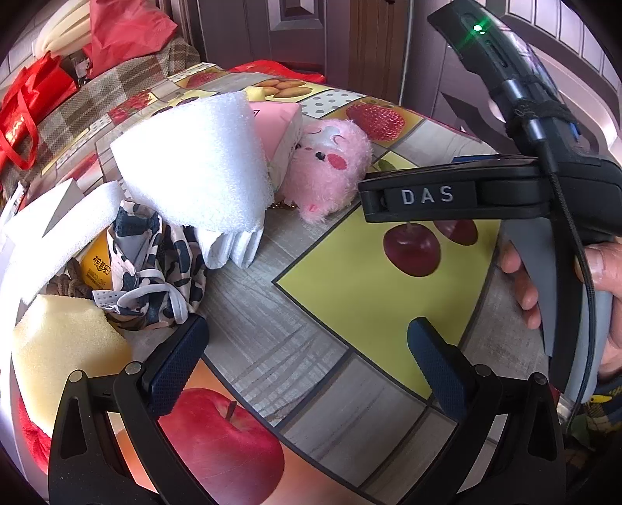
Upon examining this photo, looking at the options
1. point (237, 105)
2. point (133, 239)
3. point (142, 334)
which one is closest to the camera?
point (237, 105)

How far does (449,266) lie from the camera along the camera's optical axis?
12.9 centimetres

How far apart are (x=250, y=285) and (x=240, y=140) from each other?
0.257 feet

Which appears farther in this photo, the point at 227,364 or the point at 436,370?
the point at 227,364

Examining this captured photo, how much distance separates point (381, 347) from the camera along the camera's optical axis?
0.347ft

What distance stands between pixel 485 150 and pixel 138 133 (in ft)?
1.00

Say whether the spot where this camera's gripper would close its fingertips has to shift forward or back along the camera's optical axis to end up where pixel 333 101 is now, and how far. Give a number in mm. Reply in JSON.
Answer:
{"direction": "forward", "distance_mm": 115}

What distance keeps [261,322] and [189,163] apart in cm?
8.0

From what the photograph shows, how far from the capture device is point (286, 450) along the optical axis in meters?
0.08

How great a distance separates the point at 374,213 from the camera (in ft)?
0.34

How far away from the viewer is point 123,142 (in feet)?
0.26

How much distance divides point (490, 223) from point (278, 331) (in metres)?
0.17

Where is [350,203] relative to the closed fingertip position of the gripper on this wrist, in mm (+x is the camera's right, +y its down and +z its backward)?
(26, -66, -14)

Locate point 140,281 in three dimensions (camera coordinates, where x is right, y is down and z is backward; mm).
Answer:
(-70, 11, -82)

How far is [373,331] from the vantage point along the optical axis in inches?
4.35

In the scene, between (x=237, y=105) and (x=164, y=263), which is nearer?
(x=237, y=105)

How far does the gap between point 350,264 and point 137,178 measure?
0.12 m

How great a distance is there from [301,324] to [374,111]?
0.801ft

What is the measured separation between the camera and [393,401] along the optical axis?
0.09 metres

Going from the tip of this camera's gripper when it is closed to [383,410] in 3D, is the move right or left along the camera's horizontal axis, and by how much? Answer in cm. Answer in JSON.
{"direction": "right", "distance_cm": 3.4}

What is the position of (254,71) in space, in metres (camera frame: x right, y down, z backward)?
(-0.168, -0.579, -0.580)

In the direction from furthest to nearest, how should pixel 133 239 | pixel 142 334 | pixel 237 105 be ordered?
pixel 142 334 → pixel 133 239 → pixel 237 105

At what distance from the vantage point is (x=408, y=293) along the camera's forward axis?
12.1 centimetres

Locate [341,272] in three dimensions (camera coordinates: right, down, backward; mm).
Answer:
(19, 10, -130)

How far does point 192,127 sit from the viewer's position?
0.07 m

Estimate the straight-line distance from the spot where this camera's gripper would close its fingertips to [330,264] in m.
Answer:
0.03
